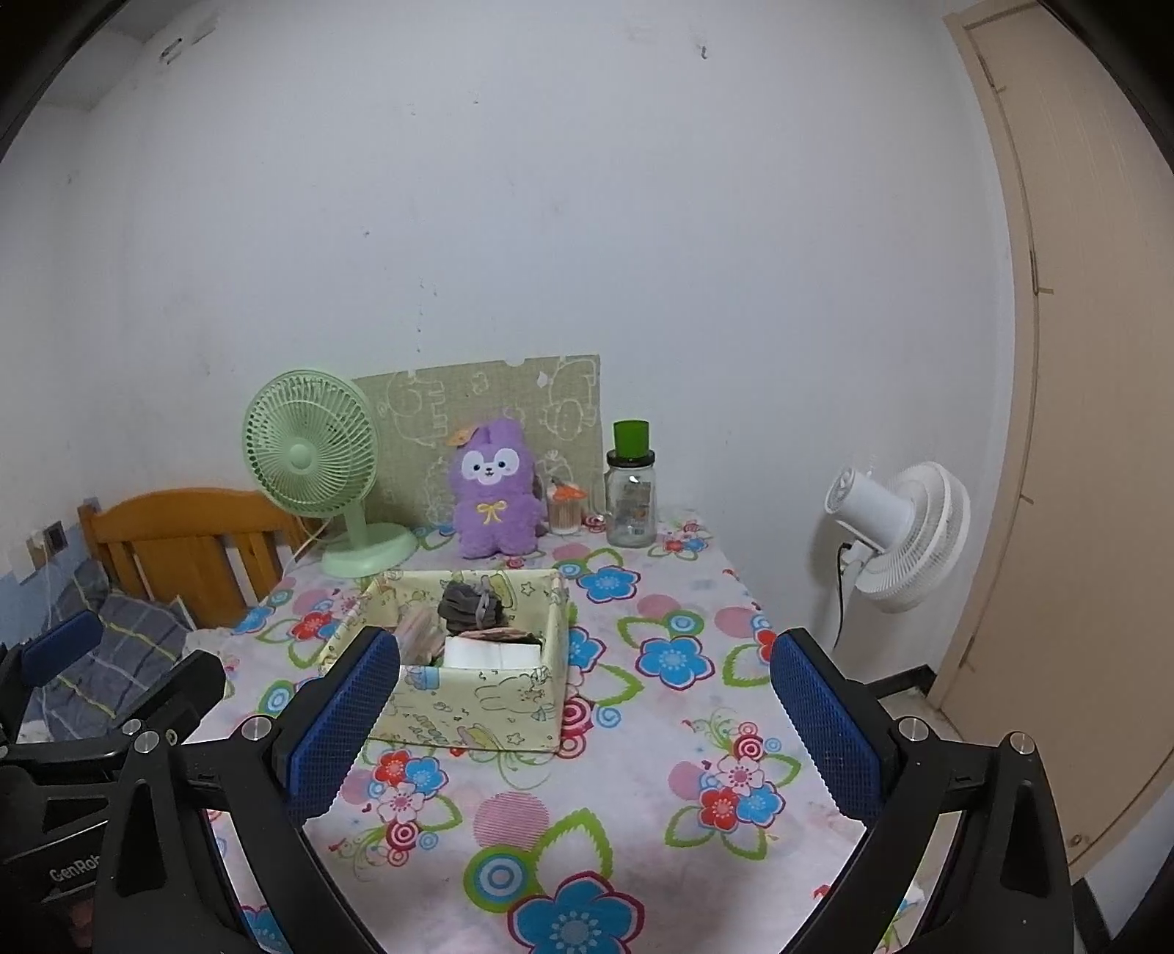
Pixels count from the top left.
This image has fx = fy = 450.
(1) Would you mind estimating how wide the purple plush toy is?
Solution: 12.6 centimeters or so.
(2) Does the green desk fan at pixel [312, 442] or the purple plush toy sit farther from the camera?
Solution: The purple plush toy, by depth.
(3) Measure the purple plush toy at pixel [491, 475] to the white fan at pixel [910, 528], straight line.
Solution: My estimate is 71.1 centimeters.
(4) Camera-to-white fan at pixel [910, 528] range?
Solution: It's 63.1 centimeters away.
